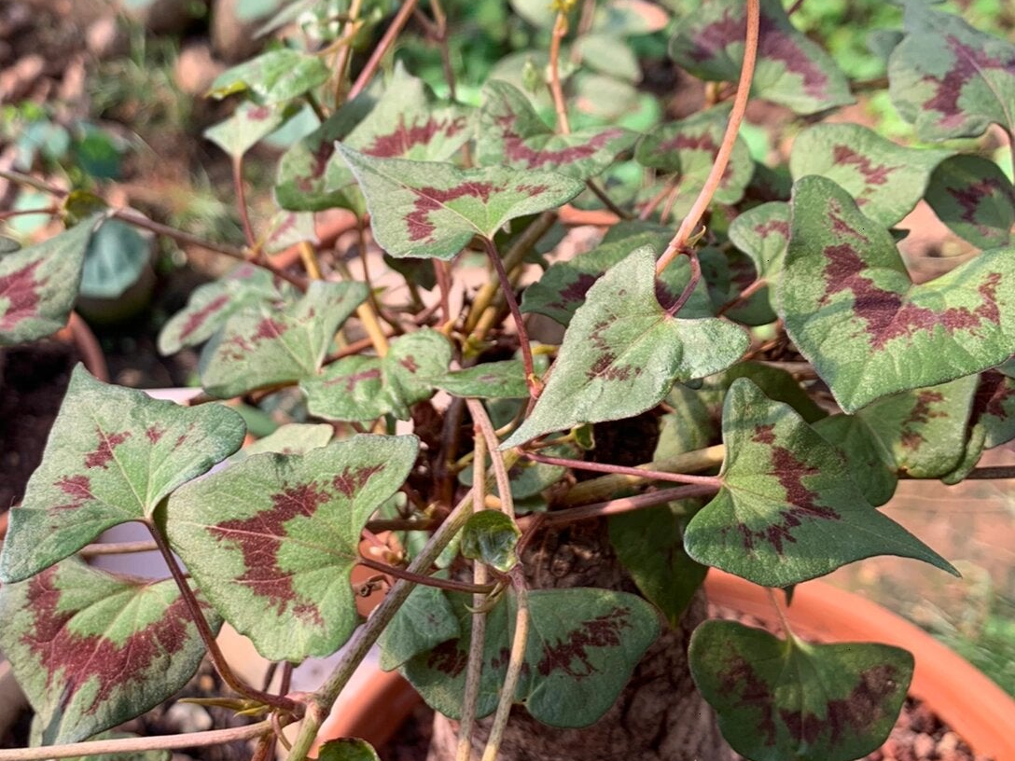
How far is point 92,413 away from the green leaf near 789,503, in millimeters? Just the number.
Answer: 141
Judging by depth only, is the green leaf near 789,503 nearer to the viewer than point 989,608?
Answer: Yes.
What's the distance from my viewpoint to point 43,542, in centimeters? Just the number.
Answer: 31.3
